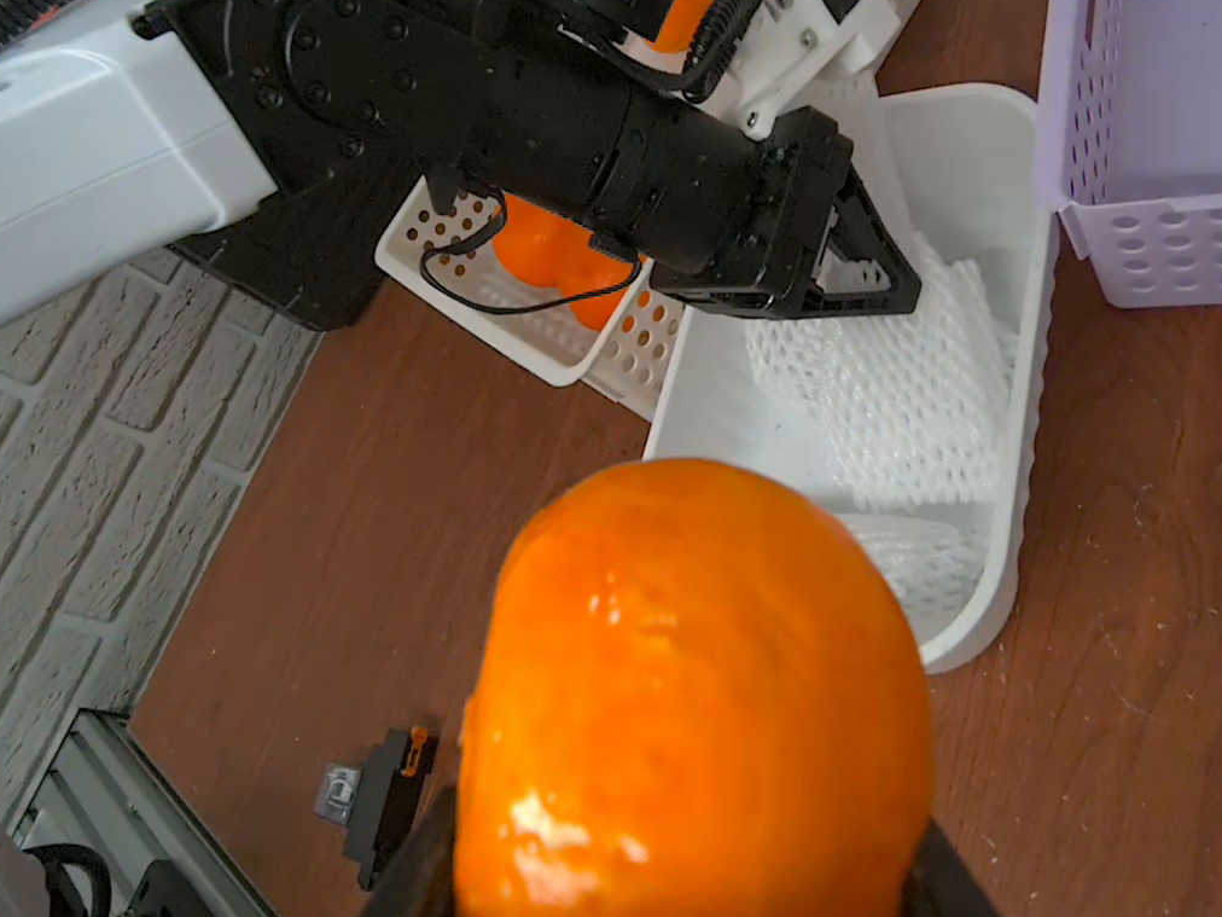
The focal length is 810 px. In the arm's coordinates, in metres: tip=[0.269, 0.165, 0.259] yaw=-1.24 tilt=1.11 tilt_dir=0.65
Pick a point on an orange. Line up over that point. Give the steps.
Orange: at (697, 768)
Where the gripper would land: (683, 830)
Error right in the picture ~ 0.020 m
Error up in the picture ~ 0.002 m
Picture right, in the arm's axes = (cos(yaw), sin(yaw)) = (cos(-1.24), sin(-1.24)) = (0.325, -0.946)
Picture up, in the arm's axes = (-sin(yaw), cos(yaw)) = (0.946, 0.325)
Move = error right * picture right + error up * picture up = 0.020 * (0.325, -0.946) + 0.002 * (0.946, 0.325) = (0.008, -0.018) m
Target = tip + move = (0.269, 0.165) + (0.008, -0.018) = (0.277, 0.147) m
Distance to move = sqrt(0.008**2 + (-0.018)**2) = 0.01970 m
Already lined up (within 0.02 m)? 0.01970 < 0.02, so yes
